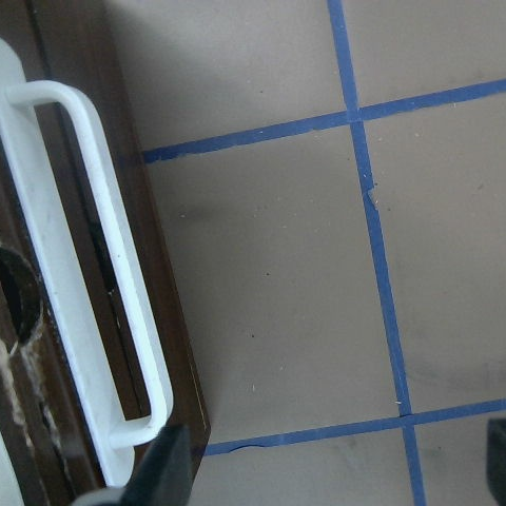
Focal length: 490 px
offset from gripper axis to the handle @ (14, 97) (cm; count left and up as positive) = (+12.7, +11.7)
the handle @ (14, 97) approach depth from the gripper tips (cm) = 4.8
